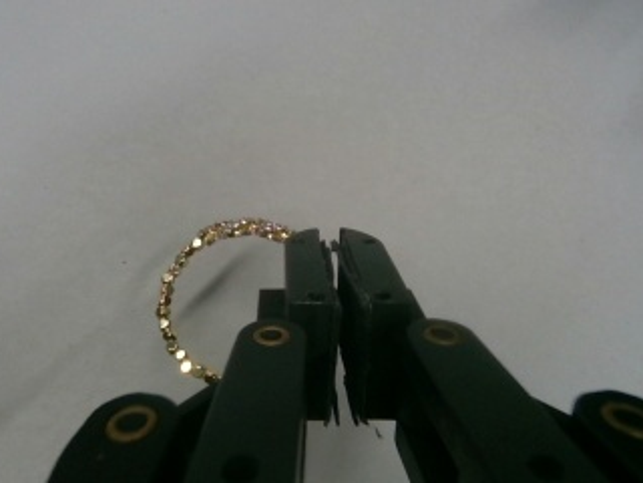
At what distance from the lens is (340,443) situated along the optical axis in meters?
0.115

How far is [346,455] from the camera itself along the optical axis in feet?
0.375

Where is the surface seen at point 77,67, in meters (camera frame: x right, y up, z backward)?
(-0.091, 0.065, -0.155)

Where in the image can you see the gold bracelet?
[189,282]

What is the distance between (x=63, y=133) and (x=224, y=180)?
0.192 feet

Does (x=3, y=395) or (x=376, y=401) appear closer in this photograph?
(x=376, y=401)

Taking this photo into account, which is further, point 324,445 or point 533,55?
point 533,55

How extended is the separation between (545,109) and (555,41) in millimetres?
41

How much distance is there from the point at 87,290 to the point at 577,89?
0.648 feet

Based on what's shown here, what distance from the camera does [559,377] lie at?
13.2 cm

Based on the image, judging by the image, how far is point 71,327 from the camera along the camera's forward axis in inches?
4.60

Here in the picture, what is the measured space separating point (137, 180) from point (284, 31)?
0.290ft

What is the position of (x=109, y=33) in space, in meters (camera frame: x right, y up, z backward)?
(-0.084, 0.082, -0.164)

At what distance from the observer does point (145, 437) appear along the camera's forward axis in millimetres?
54

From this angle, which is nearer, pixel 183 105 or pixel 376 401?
pixel 376 401

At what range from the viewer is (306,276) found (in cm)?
8.7

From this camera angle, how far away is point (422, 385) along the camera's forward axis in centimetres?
6.7

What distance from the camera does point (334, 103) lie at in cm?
16.4
